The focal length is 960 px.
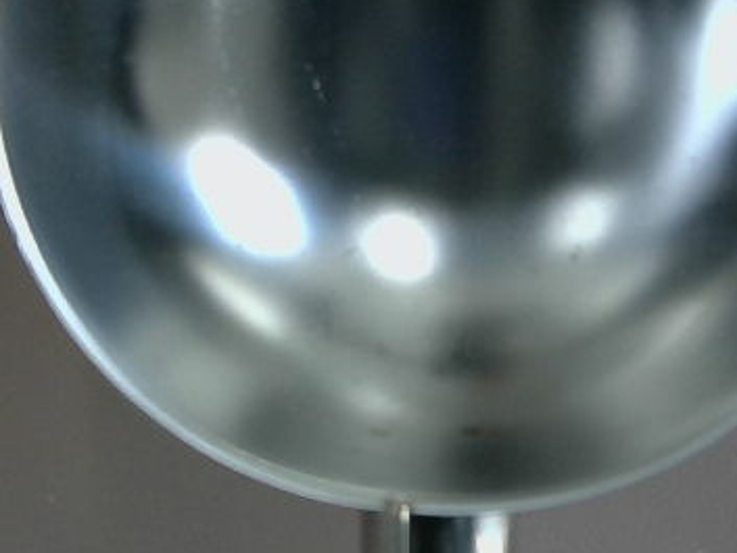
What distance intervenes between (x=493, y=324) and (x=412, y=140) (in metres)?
0.027

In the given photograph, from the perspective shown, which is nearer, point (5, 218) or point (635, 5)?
point (635, 5)

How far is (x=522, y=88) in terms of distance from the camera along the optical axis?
0.132 meters

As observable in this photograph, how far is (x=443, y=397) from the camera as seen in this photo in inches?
4.83

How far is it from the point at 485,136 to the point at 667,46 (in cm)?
2.8

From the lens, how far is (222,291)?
5.02 inches

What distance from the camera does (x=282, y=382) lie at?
122 millimetres

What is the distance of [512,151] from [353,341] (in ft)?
0.110

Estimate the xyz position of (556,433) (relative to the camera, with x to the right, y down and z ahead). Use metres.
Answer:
(0.023, 0.019, 0.120)

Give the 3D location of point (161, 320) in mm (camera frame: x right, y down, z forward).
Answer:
(-27, 6, 124)

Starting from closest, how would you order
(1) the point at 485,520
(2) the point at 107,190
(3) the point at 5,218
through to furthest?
(1) the point at 485,520, (2) the point at 107,190, (3) the point at 5,218

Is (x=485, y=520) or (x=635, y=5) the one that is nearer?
(x=485, y=520)

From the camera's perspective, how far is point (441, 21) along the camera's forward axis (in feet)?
0.431

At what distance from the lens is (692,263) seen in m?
0.130

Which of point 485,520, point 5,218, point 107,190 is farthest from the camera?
point 5,218

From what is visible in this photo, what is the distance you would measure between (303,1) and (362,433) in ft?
0.192

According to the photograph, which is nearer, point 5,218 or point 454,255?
point 454,255

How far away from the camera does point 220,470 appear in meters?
0.230

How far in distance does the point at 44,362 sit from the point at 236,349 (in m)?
0.115

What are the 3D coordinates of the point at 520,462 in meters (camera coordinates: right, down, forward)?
(0.018, 0.022, 0.115)

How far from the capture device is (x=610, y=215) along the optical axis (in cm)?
13.1

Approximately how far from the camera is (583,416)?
0.401 feet
